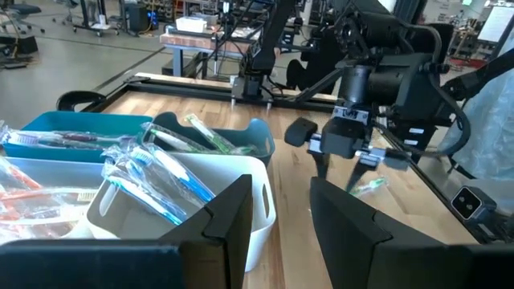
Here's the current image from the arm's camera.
depth of the green toothbrush at (x=369, y=186) (cm): 48.8
the green toothbrush at (x=369, y=186) offset from gripper (L/R) (cm; positive means right): +19.7
